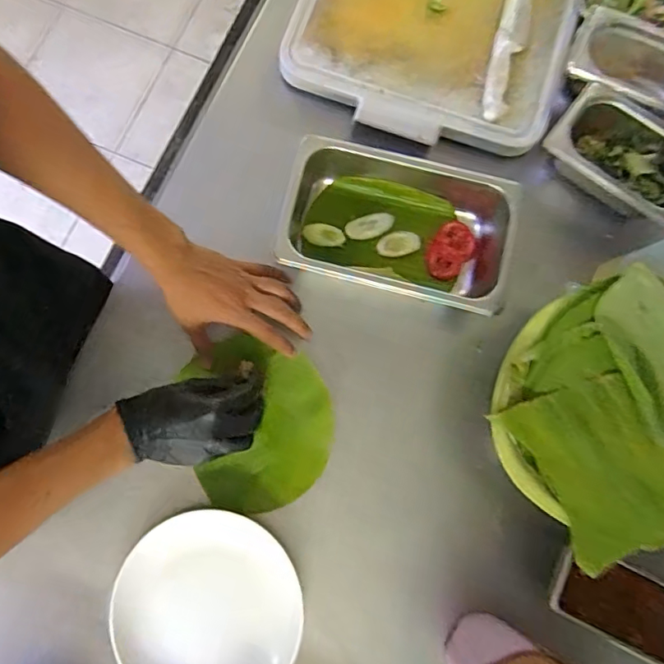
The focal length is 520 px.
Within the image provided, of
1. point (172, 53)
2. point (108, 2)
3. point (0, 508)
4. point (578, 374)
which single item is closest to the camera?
point (0, 508)

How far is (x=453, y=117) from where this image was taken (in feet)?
2.151

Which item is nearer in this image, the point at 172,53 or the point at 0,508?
the point at 0,508

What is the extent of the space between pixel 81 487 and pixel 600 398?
0.498m

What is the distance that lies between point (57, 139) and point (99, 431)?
0.262 m

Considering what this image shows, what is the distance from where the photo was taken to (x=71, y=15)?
4.988 ft

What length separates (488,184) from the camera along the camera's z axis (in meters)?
0.602

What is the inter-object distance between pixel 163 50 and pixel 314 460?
58.90 inches

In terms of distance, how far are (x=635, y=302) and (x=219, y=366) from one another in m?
0.430

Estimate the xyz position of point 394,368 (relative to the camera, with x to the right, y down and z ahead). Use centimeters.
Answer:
(7.4, 4.4, 66.2)

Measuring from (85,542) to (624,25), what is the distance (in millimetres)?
887

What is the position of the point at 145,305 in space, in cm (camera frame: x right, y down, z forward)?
(-23.2, -3.4, 61.6)

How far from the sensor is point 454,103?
656 mm

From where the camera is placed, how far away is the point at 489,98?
2.100 feet

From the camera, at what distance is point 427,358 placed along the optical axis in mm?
665

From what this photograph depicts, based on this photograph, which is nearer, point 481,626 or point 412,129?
point 481,626

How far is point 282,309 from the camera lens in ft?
1.880

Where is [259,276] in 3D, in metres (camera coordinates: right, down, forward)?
(-0.083, -0.063, 0.569)

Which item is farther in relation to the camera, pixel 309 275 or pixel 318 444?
pixel 309 275

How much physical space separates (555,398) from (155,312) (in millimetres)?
452

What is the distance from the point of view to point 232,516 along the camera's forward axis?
55.7cm

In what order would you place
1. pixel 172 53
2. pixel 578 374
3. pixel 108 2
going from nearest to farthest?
1. pixel 578 374
2. pixel 172 53
3. pixel 108 2

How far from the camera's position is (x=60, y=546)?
0.571 m
